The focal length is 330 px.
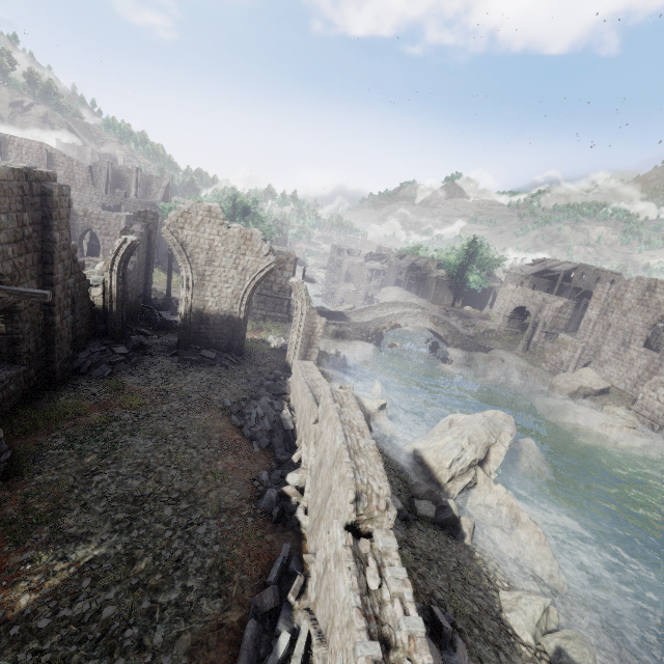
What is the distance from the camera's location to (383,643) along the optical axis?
383 centimetres

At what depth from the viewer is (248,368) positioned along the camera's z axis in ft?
58.3

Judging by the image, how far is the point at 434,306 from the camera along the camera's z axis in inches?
2159

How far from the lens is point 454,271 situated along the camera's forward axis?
55562mm

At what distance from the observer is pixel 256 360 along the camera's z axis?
63.3 ft

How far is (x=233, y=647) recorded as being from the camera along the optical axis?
5.46 m

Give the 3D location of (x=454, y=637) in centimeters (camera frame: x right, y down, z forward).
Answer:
(235, 584, 634)

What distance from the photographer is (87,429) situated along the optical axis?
1006 cm

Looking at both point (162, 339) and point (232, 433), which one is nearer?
point (232, 433)

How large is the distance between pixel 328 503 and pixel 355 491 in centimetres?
129

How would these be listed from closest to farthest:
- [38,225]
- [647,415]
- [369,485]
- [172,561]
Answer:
[369,485], [172,561], [38,225], [647,415]

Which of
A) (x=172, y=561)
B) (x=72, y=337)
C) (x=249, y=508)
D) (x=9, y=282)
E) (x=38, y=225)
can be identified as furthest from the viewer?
(x=72, y=337)

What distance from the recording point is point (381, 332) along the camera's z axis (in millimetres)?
33844

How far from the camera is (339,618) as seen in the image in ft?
14.1

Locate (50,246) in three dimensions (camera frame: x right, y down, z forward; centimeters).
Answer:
(-923, -280, 1088)

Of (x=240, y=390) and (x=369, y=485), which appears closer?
(x=369, y=485)

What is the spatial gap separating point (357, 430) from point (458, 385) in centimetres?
2470

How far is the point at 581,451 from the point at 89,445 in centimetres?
2648

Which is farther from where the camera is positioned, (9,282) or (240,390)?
(240,390)

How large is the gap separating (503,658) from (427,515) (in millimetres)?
4077

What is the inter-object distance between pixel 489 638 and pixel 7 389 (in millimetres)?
14215

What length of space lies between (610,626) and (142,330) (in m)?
23.1

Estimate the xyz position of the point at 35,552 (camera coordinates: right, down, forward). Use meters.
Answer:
(-5.58, 4.15, 6.25)
